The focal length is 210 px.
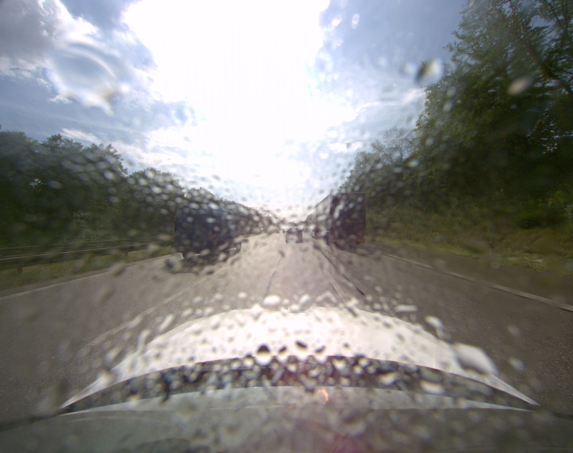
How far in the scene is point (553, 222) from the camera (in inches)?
430

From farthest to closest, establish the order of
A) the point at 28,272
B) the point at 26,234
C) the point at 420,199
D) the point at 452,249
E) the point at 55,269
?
the point at 26,234 > the point at 420,199 > the point at 452,249 > the point at 55,269 > the point at 28,272

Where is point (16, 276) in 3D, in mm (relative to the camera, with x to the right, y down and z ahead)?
(-7692, 1427, 6017)

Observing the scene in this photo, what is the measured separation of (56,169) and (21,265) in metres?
37.5

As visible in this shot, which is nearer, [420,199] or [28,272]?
[28,272]

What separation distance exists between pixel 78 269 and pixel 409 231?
23.7m

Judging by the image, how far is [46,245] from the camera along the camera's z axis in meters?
24.4

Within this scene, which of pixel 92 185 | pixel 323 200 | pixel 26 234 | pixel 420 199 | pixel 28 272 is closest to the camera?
pixel 28 272

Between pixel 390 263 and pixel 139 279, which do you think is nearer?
pixel 139 279

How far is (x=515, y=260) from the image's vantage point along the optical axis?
338 inches

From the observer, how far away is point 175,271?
295 inches

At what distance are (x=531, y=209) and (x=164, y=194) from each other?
232 feet

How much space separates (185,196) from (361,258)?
262ft

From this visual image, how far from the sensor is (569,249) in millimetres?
8912

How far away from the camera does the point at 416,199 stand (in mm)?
23526

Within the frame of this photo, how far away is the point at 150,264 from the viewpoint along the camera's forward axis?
9212mm

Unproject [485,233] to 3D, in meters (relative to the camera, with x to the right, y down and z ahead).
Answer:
(12.38, 0.49, 13.60)

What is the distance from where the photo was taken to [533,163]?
589 inches

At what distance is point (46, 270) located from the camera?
684 centimetres

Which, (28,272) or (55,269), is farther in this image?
(55,269)

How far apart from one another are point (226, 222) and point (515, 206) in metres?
17.5

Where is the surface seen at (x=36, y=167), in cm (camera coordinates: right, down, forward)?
(-3760, -837, 3172)

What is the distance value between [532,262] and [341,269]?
8534mm
